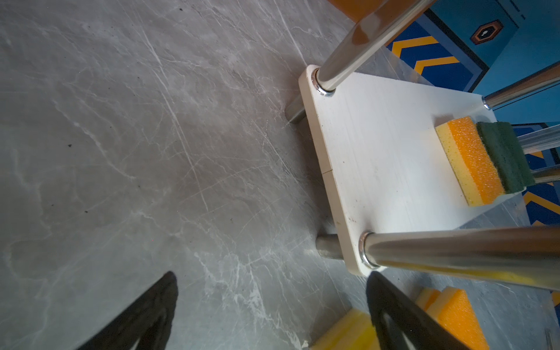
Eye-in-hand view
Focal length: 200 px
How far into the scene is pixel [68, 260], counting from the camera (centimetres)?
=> ~13.9 cm
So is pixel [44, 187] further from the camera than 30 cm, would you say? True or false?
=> false
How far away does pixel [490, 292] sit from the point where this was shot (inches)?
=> ~14.4 in
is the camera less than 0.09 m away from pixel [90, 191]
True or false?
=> false
